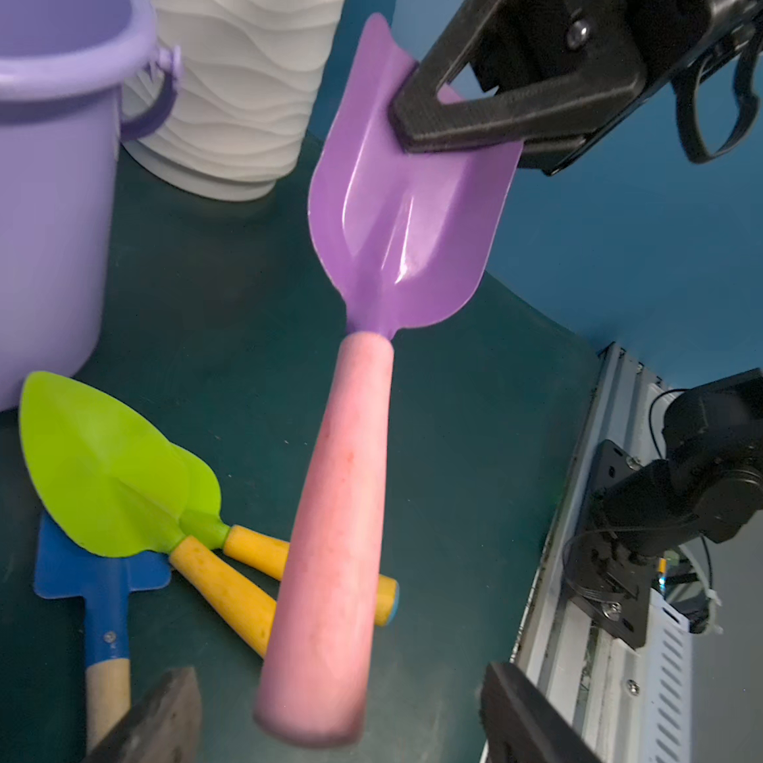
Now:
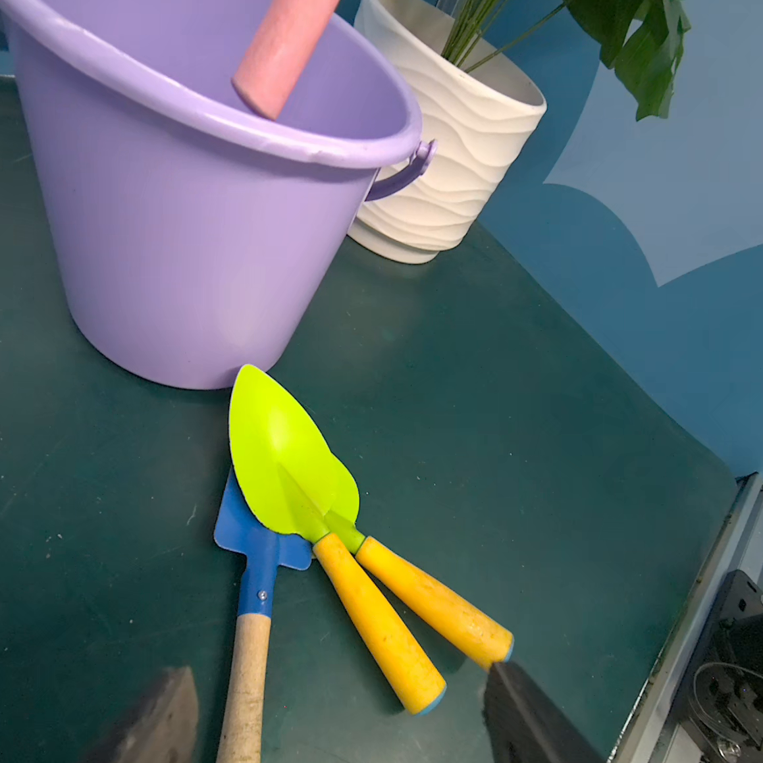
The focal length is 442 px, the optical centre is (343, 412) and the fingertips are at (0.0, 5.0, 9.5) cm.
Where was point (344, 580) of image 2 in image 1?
[209, 585]
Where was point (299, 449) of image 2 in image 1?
[131, 453]
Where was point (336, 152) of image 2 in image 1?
out of view
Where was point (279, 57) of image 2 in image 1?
out of view
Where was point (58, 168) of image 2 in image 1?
out of view
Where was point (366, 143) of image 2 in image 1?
[50, 61]
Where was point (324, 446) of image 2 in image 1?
[162, 439]
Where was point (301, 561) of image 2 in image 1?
[158, 579]
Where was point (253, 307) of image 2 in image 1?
[10, 305]
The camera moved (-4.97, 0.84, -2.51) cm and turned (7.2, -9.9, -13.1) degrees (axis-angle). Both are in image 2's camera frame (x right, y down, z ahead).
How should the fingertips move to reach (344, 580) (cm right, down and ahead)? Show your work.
In image 1: (209, 585)
Lens distortion: small
Without the rotation = (209, 585) rotated by (-7.2, 9.9, 13.1) degrees = (242, 615)
Shift in x = 242 − 344 = -102 px
Pixels from centre = 242 − 343 = -101 px
Depth = (focal length × move right − pixels from centre × move ahead) ÷ shift = (442 × (-4.97) − (-101) × (-2.51)) ÷ (-102) = (-2196.74 − 253.51) ÷ (-102) = -2450.25 ÷ (-102) = 24.0 cm
Right of the camera ≈ 0.1 cm
Down from the camera ≈ 8.5 cm
Offset = (right, down, depth) − fingertips = (0.1, 8.5, 24.0) − (0.0, 5.0, 9.5) = (0.1, 3.5, 14.5) cm
Between the fingers? no
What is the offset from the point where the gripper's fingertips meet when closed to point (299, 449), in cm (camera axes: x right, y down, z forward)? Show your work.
In image 1: (131, 453)
Lens distortion: small
Without the rotation = (131, 453) rotated by (-7.2, 9.9, 13.1) degrees = (206, 466)
Shift in x = 206 − 299 = -93 px
Pixels from centre = 206 − 343 = -137 px
Depth = (focal length × move right − pixels from centre × move ahead) ÷ shift = (442 × (-4.97) − (-137) × (-2.51)) ÷ (-93) = (-2196.74 − 343.87) ÷ (-93) = -2540.61 ÷ (-93) = 27.3 cm
Right of the camera = (x − centre x) × depth ÷ focal length = (299 − 343) × 27.3 ÷ 442 = -2.7 cm
Down from the camera = (y − centre y) × depth ÷ focal length = (449 − 412) × 27.3 ÷ 442 = 2.3 cm
Offset = (right, down, depth) − fingertips = (-2.7, 2.3, 27.3) − (0.0, 5.0, 9.5) = (-2.7, -2.7, 17.8) cm
Between the fingers? no
